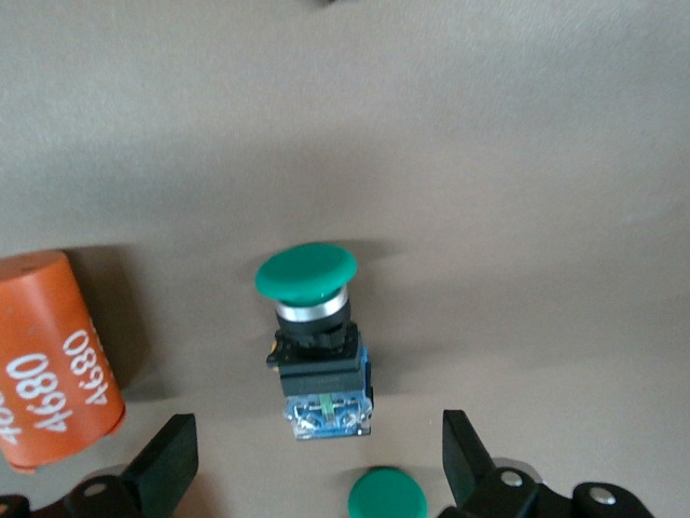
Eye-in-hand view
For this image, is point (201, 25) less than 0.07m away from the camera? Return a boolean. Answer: false
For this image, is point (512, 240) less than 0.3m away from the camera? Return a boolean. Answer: true
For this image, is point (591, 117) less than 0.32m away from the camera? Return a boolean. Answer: true
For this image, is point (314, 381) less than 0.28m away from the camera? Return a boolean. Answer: true
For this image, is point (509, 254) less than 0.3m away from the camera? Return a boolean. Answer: true
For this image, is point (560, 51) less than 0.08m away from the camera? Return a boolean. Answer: false
